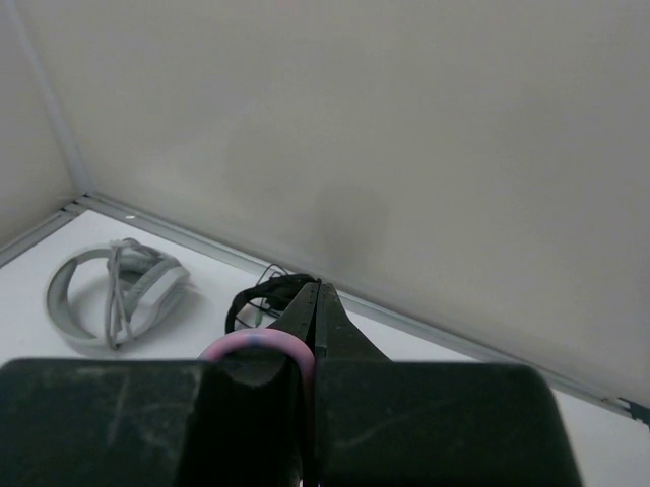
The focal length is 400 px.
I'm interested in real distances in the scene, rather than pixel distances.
range the spot at pixel 286,126 to the spot at pixel 485,158 - 28.3 cm
the spot at pixel 181,348 depth value - 62.2 cm
straight-line distance the spot at pixel 554,323 to the spot at pixel 181,348 - 58.4 cm
camera depth of the spot at pixel 485,158 - 50.0 cm
depth to the spot at pixel 47,255 - 72.3 cm
line length the spot at pixel 47,255 to the spot at pixel 415,55 - 71.6 cm
proximity winner the spot at pixel 510,119 vs the spot at pixel 554,323 - The spot at pixel 510,119
camera-to-spot at pixel 415,55 distance - 45.8 cm
